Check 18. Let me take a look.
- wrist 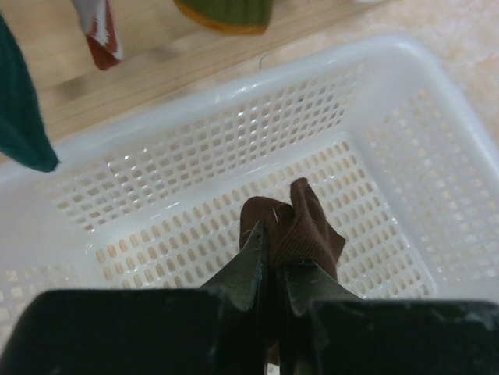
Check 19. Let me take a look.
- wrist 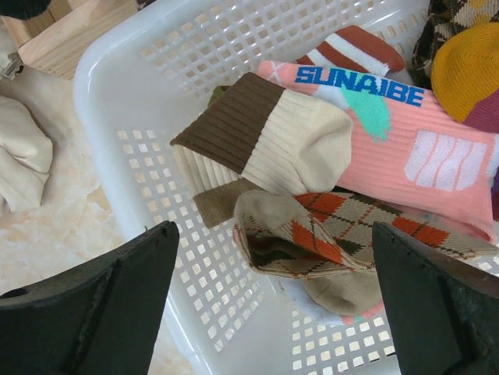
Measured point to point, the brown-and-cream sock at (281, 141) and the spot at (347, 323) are 0.134 m apart.
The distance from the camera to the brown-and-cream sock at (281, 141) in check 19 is 0.236 m.
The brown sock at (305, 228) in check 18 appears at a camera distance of 0.115 m.
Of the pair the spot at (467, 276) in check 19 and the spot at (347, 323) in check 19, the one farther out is the spot at (347, 323) in check 19.
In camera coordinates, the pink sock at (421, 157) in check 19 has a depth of 0.226 m.
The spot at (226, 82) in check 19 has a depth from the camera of 0.283 m.
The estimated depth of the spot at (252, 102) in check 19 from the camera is 0.240 m.
